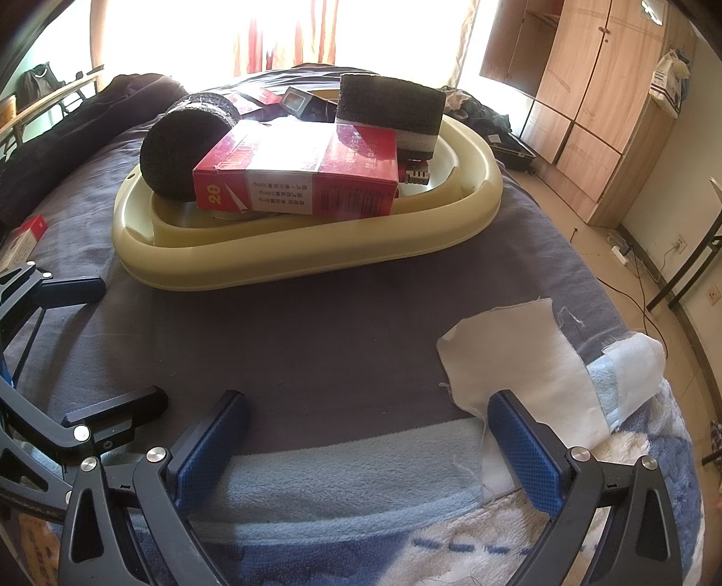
Seen from the camera, the spot at (x=330, y=321) lies at a depth of 4.4 in.
Of the spot at (x=372, y=357) and the spot at (x=444, y=78), the one nearer the lens is the spot at (x=372, y=357).
As far as I can tell, the spot at (x=227, y=490) is 2.6 in from the camera.
Checking the spot at (x=387, y=533) against the spot at (x=325, y=375), the one with less depth is the spot at (x=387, y=533).
